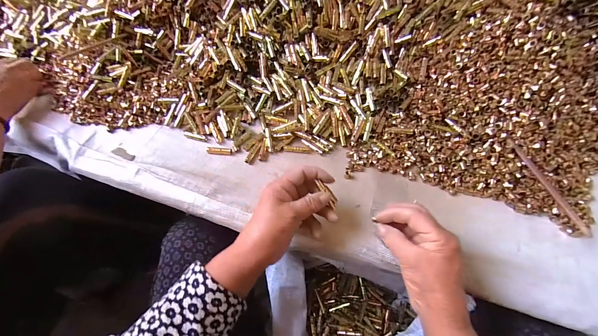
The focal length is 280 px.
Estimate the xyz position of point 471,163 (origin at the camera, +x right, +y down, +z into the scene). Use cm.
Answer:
(23.9, -0.6, 38.3)

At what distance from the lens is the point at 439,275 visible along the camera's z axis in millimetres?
256

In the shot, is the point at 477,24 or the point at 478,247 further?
the point at 477,24

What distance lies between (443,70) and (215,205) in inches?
15.44

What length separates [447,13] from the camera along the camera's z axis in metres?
0.434

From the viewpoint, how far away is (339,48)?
1.502ft

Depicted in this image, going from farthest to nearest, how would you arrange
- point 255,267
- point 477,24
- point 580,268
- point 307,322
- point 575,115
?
point 307,322 → point 477,24 → point 575,115 → point 580,268 → point 255,267

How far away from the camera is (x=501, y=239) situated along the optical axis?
13.66 inches

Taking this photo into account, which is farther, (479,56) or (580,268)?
(479,56)

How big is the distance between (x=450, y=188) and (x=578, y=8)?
324 mm

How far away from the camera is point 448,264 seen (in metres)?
0.259

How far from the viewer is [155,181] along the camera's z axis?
0.406m

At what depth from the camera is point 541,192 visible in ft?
1.158

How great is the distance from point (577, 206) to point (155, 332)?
20.17 inches

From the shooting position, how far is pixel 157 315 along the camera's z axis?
269 mm

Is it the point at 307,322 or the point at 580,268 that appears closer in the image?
the point at 580,268

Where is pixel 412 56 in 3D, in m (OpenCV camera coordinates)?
(0.181, -0.177, 0.438)

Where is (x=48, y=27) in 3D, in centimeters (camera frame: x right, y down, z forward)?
(-52.2, -29.2, 57.4)

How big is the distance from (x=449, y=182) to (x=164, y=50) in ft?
1.765

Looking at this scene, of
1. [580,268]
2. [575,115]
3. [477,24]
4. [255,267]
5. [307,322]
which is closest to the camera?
[255,267]

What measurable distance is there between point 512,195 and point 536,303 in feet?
0.425

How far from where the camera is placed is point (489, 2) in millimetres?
400

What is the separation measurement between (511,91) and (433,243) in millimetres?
260
